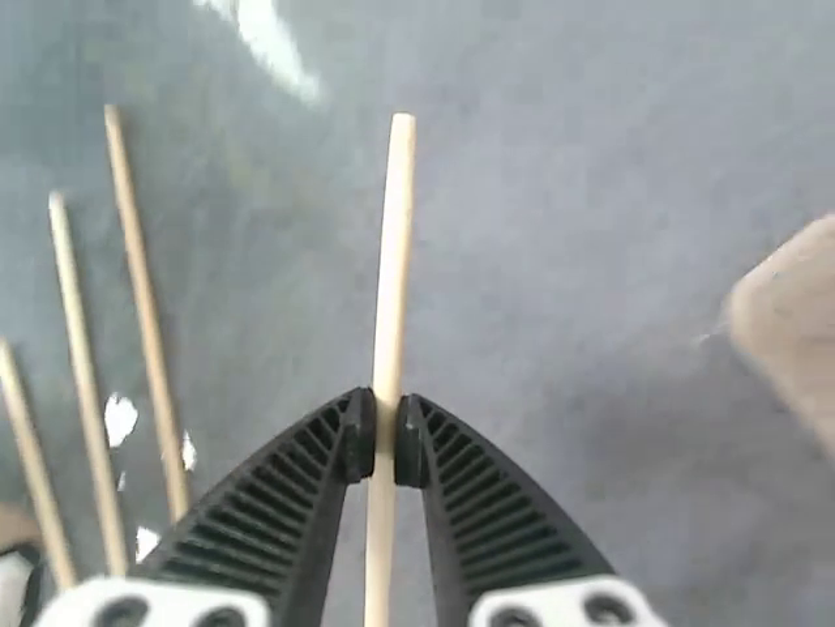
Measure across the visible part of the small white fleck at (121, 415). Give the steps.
Actual span ~ 1.9 cm
Edge pixels: (121, 396), (121, 444)
Span in pixels = 444 - 396 = 48 px
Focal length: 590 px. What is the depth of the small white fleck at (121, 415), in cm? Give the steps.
Distance = focal length * actual span / span in pixels = 590 * 1.9 / 48 = 23.4 cm
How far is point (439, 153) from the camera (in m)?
0.249
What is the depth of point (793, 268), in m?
0.224
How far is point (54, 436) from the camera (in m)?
0.234
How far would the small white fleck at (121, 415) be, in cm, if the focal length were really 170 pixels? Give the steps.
Distance = focal length * actual span / span in pixels = 170 * 1.9 / 48 = 6.7 cm
